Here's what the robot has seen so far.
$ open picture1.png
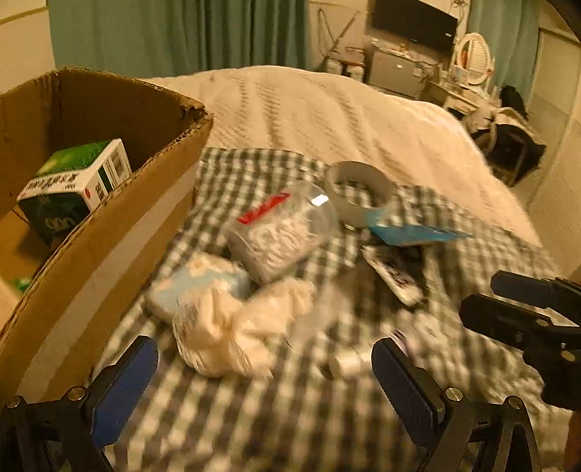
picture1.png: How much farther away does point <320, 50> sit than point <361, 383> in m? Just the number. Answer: 1.600
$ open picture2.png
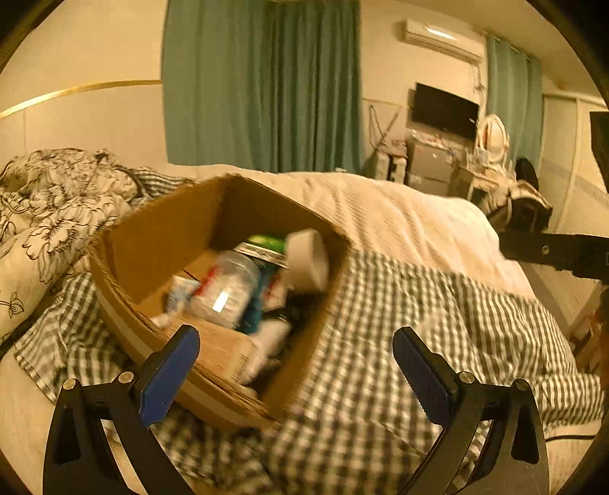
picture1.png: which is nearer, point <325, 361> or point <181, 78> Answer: point <325, 361>
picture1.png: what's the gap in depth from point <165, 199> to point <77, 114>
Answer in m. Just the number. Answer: 0.027
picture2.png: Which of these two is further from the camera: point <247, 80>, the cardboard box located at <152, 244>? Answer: point <247, 80>
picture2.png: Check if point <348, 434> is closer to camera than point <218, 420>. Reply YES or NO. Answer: NO
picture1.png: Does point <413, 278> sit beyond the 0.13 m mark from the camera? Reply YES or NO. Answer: YES
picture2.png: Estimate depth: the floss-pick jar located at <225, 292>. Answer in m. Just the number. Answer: 0.254
